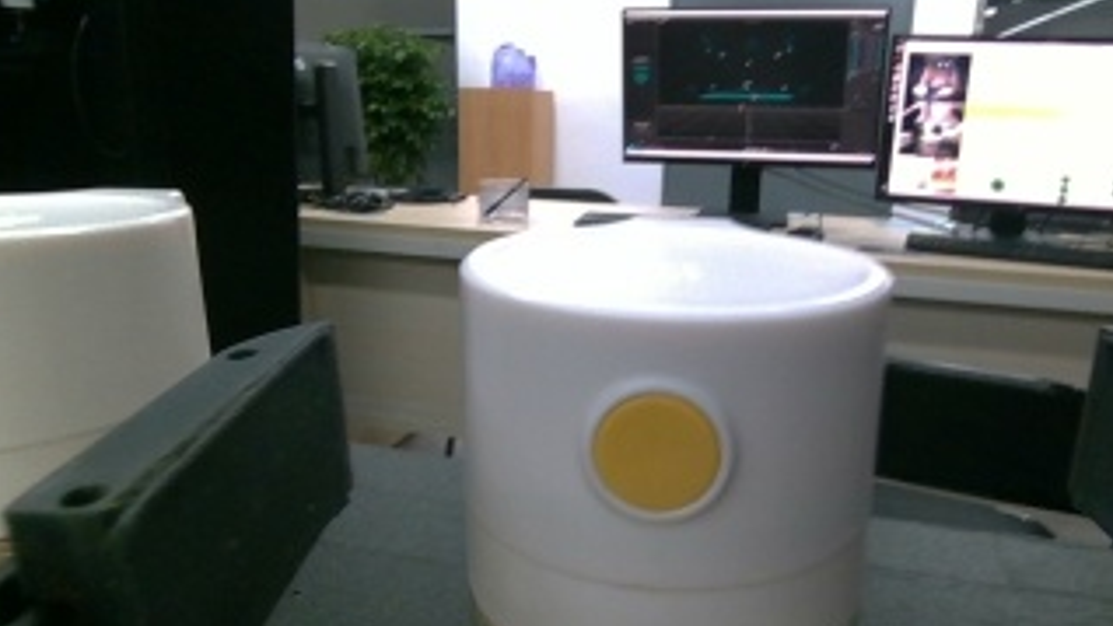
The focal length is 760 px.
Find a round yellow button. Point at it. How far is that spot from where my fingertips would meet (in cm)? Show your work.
Where the fingertips would meet: at (698, 345), depth ≈ 11.2 cm
Round yellow button: at (659, 449), depth ≈ 8.3 cm
Ahead = object depth - fingertip depth = 8.3 - 11.2 = -2.9 cm
Right of the fingertips ≈ -0.7 cm
Down from the fingertips ≈ 1.0 cm
Distance = sqrt(ahead^2 + right^2 + down^2) = sqrt((-2.9)^2 + (-0.7)^2 + 1.0^2) = 3.1 cm
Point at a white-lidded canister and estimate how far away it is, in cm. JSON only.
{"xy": [673, 337], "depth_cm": 8.0}
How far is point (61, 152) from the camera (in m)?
1.348
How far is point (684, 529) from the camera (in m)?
0.085
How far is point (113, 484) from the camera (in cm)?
5.9
